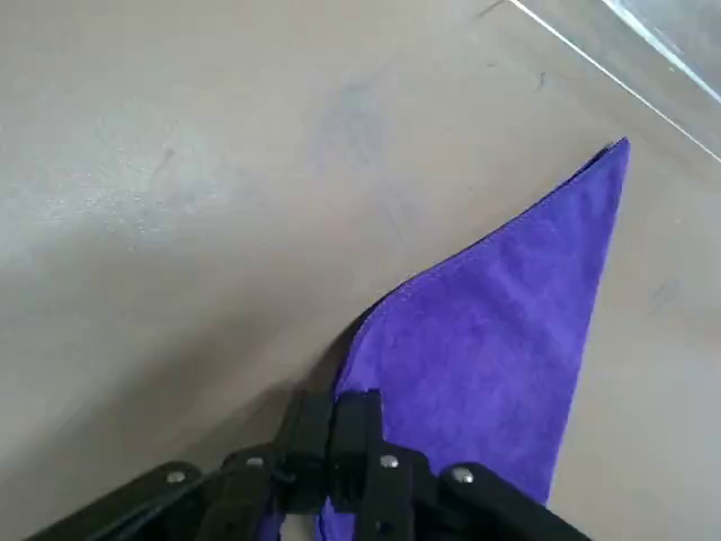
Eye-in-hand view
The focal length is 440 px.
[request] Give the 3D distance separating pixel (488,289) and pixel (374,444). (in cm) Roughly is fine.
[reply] Close to 15 cm.
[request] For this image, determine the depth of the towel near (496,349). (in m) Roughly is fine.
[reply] 0.24 m or so.
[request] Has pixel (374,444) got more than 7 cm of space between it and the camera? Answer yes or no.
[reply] yes
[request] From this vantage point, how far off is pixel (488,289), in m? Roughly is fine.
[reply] It's about 0.24 m away.
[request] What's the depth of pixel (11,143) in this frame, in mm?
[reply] Looks like 153 mm.
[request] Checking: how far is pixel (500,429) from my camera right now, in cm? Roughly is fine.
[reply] 25 cm, roughly.
